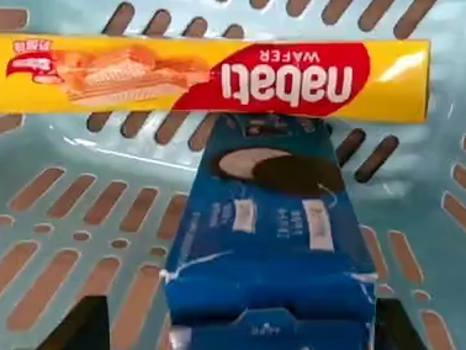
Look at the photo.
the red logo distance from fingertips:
90 mm
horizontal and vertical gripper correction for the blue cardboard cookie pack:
right by 9 mm; up by 17 mm
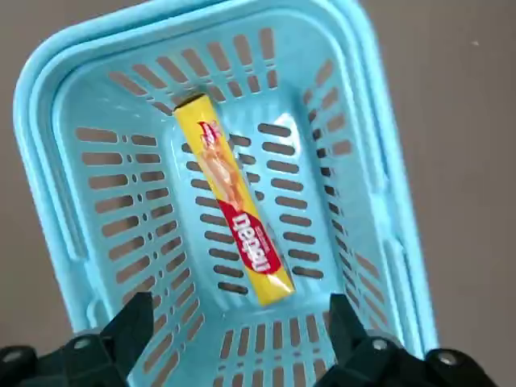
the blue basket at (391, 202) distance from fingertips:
111 mm
